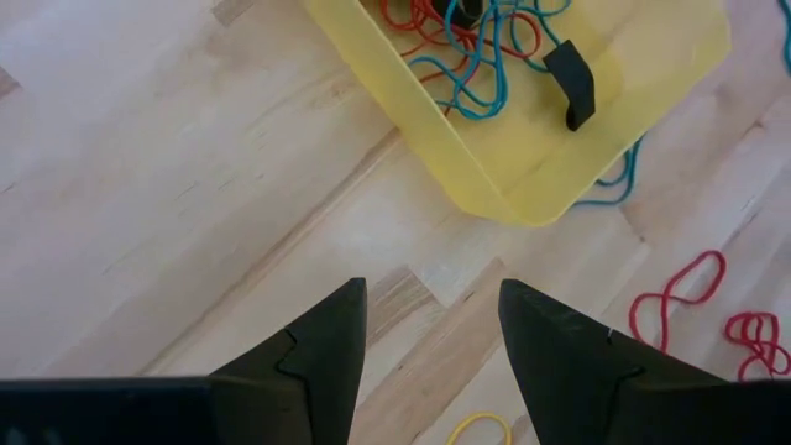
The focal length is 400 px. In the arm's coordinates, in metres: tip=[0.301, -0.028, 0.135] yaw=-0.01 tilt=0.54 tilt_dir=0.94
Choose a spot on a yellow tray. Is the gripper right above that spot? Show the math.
Yellow tray: pixel (514, 167)
Where the gripper would land: (342, 277)
Gap right in the picture: about 0.110 m
Gap up in the picture: about 0.070 m
Picture right, in the arm's axes = (cos(yaw), sin(yaw)) = (cos(-0.01), sin(-0.01)) = (1.000, -0.010)
Picture up, in the arm's axes = (-sin(yaw), cos(yaw)) = (0.010, 1.000)
Move = gap right * picture right + gap up * picture up = 0.110 * (1.000, -0.010) + 0.070 * (0.010, 1.000) = (0.111, 0.069) m
Goal = tip + move = (0.301, -0.028) + (0.111, 0.069) = (0.412, 0.041) m
Length of the move = sqrt(0.111^2 + 0.069^2) = 0.131 m
Lined up (within 0.02 m)? 0.131 >= 0.02, so no
